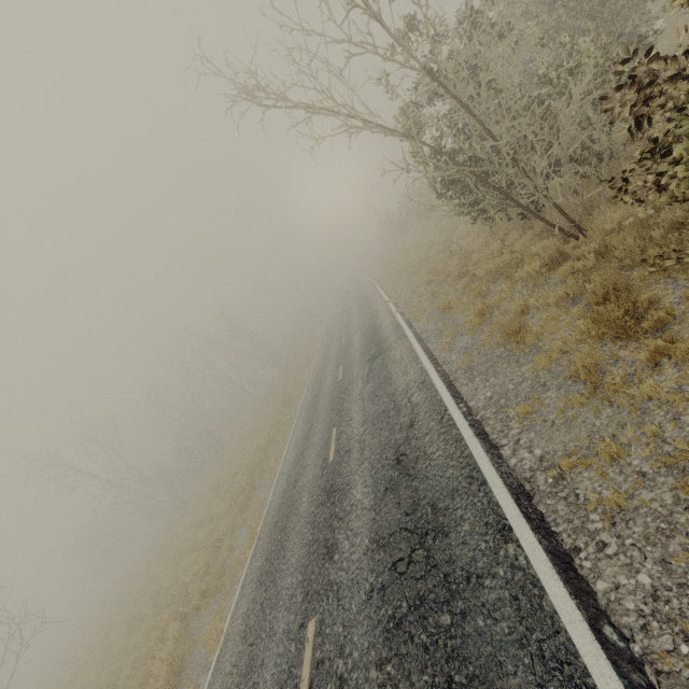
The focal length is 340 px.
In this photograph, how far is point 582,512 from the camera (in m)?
3.56

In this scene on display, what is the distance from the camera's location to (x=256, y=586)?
7.93m

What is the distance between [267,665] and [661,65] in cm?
943

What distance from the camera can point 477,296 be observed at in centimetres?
970

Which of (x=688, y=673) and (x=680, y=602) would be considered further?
(x=680, y=602)

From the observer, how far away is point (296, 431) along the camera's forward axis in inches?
602

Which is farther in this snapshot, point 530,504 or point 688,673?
point 530,504

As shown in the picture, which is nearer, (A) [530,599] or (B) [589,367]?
(A) [530,599]

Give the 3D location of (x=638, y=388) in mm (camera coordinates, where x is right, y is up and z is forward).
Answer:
(3429, -508, 4012)

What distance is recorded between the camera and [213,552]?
13508 millimetres

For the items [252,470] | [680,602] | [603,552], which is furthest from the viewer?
[252,470]

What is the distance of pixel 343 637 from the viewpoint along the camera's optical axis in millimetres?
4637

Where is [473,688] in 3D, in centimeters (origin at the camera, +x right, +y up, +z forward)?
(115, -308, 308)

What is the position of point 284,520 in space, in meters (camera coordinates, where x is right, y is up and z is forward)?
(-1.59, -4.69, 9.19)

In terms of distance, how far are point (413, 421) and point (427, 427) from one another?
610mm

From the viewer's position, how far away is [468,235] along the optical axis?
1406cm

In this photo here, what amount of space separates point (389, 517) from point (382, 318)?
1201 centimetres

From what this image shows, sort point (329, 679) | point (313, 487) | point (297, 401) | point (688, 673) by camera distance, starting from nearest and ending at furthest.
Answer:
point (688, 673)
point (329, 679)
point (313, 487)
point (297, 401)

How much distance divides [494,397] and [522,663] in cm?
373

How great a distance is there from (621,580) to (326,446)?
810 cm

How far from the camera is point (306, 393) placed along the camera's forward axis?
776 inches

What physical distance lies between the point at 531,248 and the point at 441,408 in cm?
423
